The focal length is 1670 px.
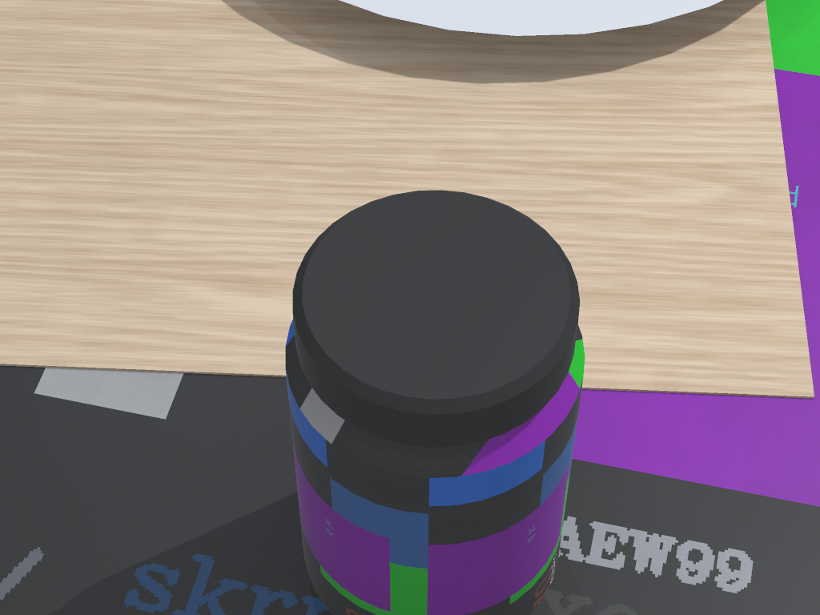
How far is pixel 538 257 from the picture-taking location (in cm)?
33.2

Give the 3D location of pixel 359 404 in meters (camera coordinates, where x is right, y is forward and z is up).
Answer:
(-0.010, 0.315, -0.018)

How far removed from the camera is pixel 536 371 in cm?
31.5

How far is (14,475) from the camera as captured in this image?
16.49 inches

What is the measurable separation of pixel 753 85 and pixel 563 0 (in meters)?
0.063

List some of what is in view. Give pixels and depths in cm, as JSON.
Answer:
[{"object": "jar", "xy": [433, 406], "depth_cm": 31.0}]

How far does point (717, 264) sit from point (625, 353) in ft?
0.135

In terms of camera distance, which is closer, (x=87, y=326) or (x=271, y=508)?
(x=271, y=508)

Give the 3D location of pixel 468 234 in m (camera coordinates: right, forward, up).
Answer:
(0.012, 0.335, 0.015)

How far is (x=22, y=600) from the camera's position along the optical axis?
39.7 centimetres

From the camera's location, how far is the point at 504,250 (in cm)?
33.3

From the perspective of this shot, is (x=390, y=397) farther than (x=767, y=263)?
No

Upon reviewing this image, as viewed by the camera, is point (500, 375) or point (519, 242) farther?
point (519, 242)

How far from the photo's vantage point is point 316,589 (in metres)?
0.390

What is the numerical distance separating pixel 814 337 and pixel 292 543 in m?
0.150

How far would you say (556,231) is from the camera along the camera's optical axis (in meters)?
0.468

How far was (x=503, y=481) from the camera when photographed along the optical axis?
33.0cm

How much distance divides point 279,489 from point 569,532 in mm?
73
